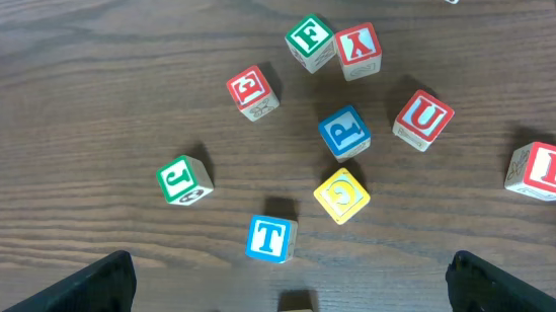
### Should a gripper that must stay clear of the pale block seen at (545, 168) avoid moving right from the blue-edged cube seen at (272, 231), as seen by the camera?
yes

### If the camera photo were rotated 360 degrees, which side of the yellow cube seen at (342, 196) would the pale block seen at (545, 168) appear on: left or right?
right

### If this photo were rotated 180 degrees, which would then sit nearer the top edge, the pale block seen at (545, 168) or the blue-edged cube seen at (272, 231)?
the blue-edged cube

